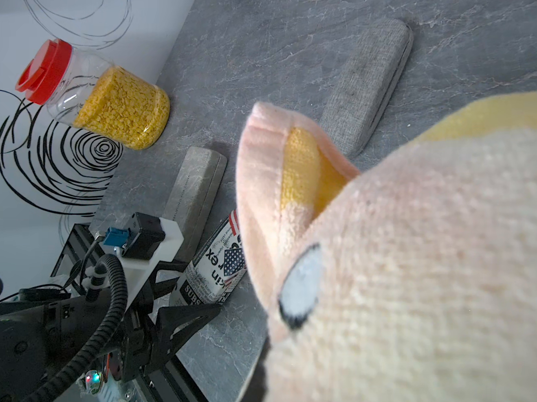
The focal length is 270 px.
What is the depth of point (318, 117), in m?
0.365
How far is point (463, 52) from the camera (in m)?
0.286
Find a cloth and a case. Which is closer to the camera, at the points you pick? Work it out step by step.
Cloth: pixel (474, 257), depth ≈ 4.7 cm
Case: pixel (217, 269), depth ≈ 33.3 cm
Compare the depths: 4.7 < 33.3
Closer: cloth
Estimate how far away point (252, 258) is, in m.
0.092
